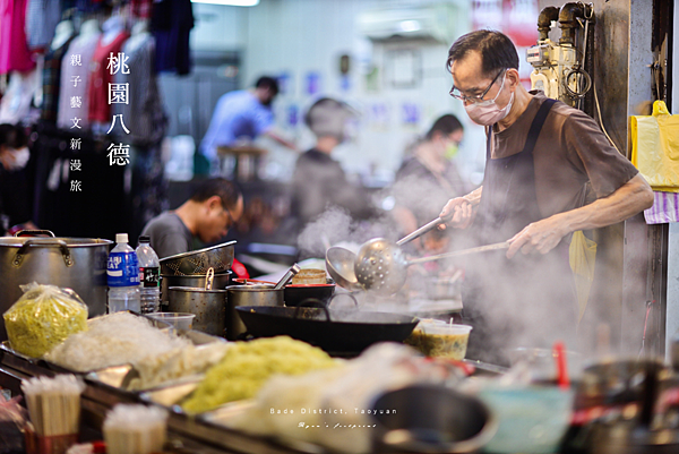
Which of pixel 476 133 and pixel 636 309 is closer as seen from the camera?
pixel 636 309

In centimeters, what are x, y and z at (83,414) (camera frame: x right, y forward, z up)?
(-64, 146, -47)

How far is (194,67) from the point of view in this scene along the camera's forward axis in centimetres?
966

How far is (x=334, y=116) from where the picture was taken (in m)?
5.23

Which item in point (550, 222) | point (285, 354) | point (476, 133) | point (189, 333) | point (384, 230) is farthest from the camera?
point (476, 133)

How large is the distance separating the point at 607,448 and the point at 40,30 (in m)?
5.85

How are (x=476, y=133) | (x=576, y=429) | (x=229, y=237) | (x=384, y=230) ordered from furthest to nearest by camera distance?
1. (x=476, y=133)
2. (x=229, y=237)
3. (x=384, y=230)
4. (x=576, y=429)

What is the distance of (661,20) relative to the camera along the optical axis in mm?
2938

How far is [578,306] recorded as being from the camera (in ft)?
9.53

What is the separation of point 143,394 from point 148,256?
3.63 ft

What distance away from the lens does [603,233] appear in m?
3.00

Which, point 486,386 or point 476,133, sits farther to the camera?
point 476,133

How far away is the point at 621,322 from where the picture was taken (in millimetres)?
2922

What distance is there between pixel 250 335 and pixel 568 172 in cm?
153

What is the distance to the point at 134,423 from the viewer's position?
1.16 meters

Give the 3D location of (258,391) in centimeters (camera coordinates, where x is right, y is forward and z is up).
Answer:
(-16, 117, -33)

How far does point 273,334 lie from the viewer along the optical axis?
1.70 m

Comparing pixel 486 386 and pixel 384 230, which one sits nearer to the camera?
pixel 486 386

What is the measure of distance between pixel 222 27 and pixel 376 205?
5.31 meters

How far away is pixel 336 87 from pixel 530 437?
8.30 meters

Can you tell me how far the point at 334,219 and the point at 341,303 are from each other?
56.2 inches

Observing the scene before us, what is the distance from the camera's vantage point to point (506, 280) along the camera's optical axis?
2.75 m

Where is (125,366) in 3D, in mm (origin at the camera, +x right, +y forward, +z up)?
(-584, 1593, -379)
